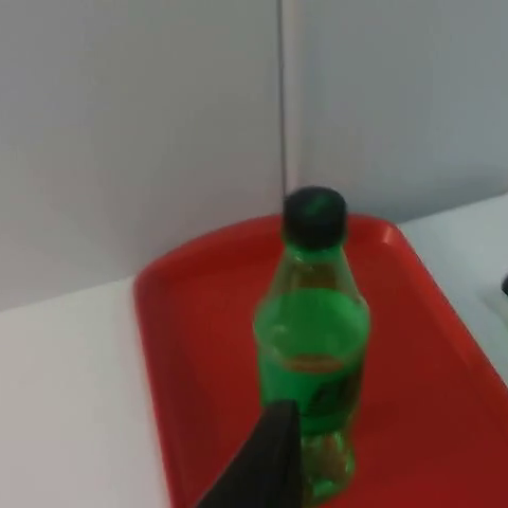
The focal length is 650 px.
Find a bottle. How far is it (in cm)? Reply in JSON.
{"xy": [310, 322], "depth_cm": 32.3}
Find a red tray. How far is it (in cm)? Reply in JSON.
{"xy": [445, 438], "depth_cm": 47.5}
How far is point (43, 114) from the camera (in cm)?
46.4
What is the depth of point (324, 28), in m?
0.51
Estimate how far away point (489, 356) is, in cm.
53.6
